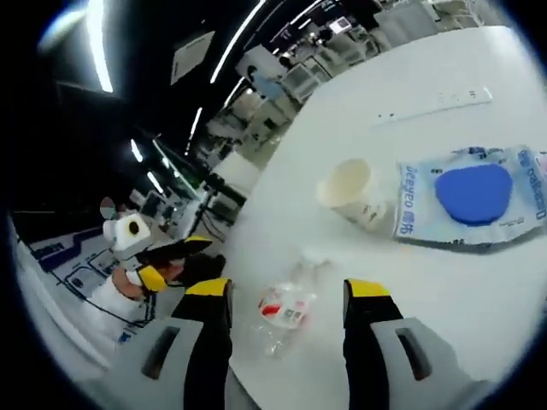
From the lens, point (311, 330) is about 19.0 centimetres away.
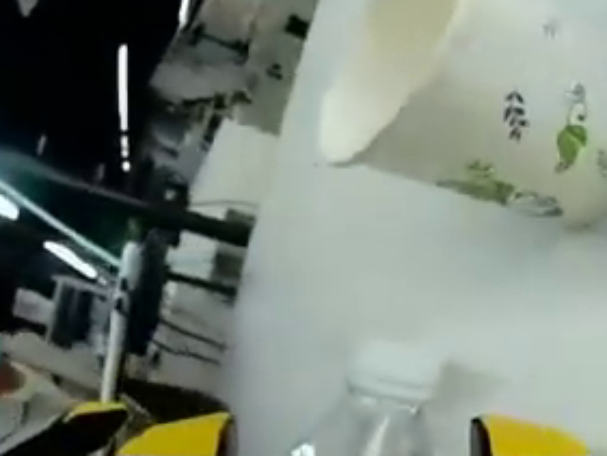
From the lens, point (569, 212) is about 11.7 centimetres away.
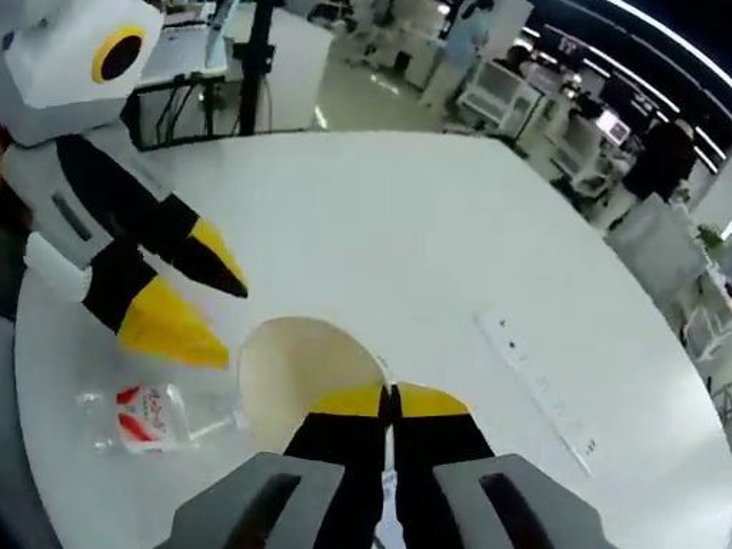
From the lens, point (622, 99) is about 175.9 centimetres away.
